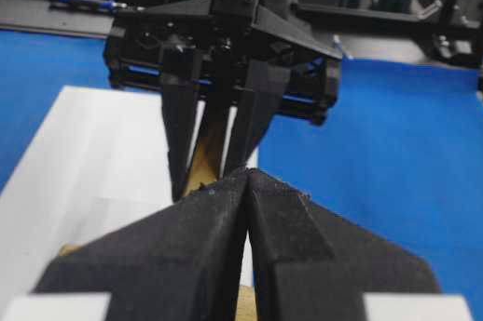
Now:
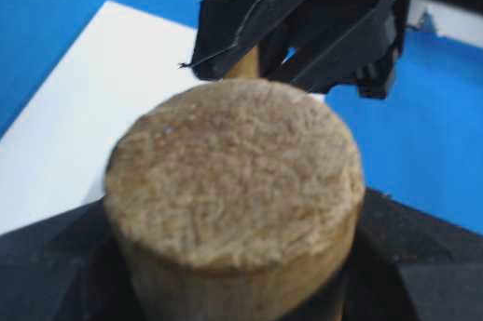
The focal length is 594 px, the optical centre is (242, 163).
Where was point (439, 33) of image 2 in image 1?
[350, 58]
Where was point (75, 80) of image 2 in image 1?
[47, 151]
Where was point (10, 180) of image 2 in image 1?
[7, 233]
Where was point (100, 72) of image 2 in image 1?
[67, 141]
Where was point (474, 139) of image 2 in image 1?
[392, 133]
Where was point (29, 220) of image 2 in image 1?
[27, 260]
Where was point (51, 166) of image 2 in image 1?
[39, 217]
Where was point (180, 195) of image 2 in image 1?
moved
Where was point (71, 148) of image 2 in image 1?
[52, 201]
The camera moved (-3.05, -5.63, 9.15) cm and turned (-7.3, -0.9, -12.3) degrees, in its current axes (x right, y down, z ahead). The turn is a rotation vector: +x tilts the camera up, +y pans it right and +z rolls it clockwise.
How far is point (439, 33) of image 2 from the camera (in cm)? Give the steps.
In image 1: (350, 58)
Lens distortion: small
With the camera's turn undone = (350, 58) rotated by (7.3, 0.9, 12.3) degrees = (392, 6)
Parallax in x = 392 - 439 = -47 px
Pixels from centre = 392 - 242 = 150 px
Depth = (focal length · move right - pixels from centre · move ahead) / parallax = (594 · (-3.05) - 150 · 9.15) / (-47) = (-1811.7 - 1372.5) / (-47) = -3184.2 / (-47) = 67.7 cm
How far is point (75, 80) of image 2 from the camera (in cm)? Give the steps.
In image 1: (47, 151)
Lens distortion: small
With the camera's turn undone = (47, 151) rotated by (7.3, 0.9, 12.3) degrees = (70, 35)
Parallax in y = 35 - 80 = -45 px
Pixels from centre = 35 - 163 = -128 px
Depth = (focal length · move down - pixels from centre · move ahead) / parallax = (594 · (-5.63) - (-128) · 9.15) / (-45) = (-3344.22 - (-1171.2)) / (-45) = -2173.02 / (-45) = 48.3 cm
